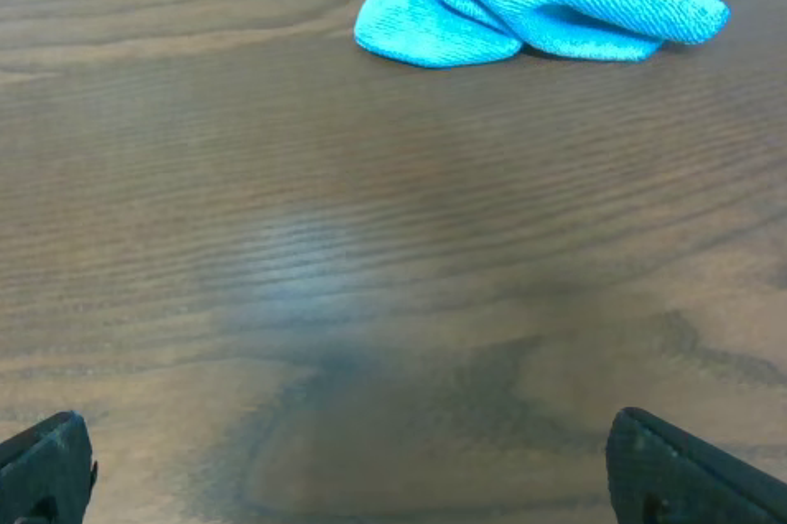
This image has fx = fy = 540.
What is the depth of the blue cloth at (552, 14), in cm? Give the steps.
Physical size ≈ 17.0 cm
Edges: (359, 14), (728, 14)
Size in the image = 728 − 359 = 369 px
Distance = focal length × physical size ÷ size in the image = 540 × 17.0 ÷ 369 = 24.9 cm
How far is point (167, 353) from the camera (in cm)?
19.5
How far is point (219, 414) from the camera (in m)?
0.184
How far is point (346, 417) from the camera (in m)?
0.182
